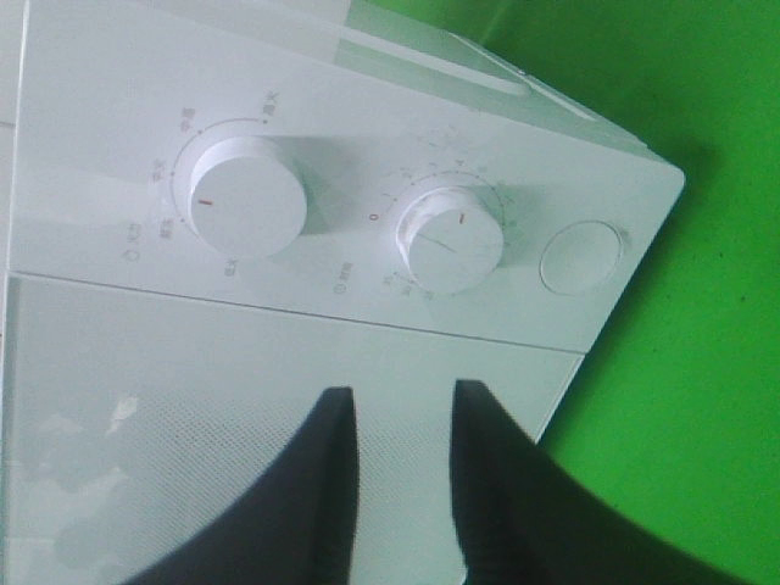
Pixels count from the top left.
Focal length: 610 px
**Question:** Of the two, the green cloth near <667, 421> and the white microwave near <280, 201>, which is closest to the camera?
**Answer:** white microwave

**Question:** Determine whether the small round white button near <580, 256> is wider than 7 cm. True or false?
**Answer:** False.

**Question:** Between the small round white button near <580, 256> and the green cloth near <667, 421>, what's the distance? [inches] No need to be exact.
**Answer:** 3

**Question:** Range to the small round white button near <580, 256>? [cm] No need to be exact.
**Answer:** 25

